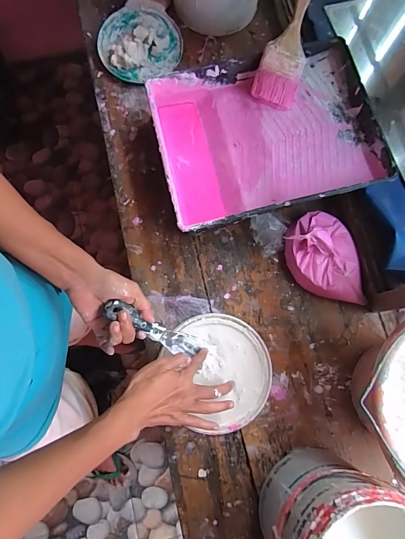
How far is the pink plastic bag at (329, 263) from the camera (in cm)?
55.8
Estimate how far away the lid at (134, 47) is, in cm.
64.4
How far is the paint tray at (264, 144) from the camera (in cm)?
57.9
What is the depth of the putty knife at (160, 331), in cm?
47.8
